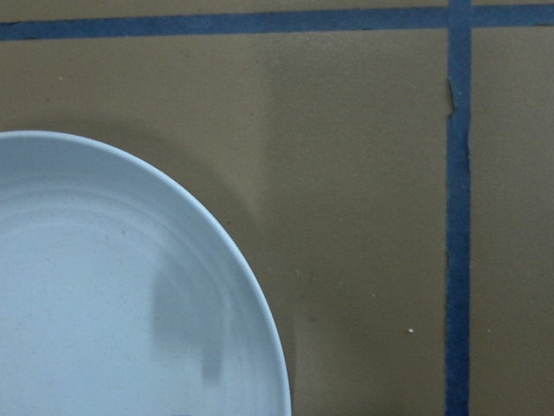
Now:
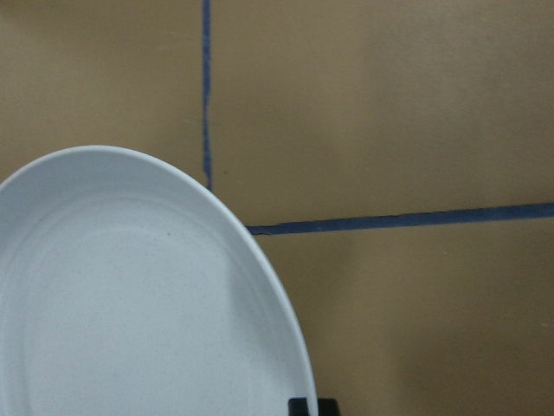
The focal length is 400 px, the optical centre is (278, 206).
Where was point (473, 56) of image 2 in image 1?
out of view
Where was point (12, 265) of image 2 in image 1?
out of view
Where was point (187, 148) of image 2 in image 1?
out of view
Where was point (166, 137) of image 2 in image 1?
out of view
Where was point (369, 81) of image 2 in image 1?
out of view
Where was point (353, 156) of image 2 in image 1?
out of view
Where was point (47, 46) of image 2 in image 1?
out of view
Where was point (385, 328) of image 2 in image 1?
out of view
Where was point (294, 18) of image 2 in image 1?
out of view
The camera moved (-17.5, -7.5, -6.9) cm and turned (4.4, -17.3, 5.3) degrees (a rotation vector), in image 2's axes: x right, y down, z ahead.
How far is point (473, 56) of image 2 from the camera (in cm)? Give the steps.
Match in image 1: out of view, so can't triangulate
Estimated depth ~ 30.6 cm
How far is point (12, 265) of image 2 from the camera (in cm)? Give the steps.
Match in image 1: out of view, so can't triangulate
Estimated depth ~ 21.7 cm
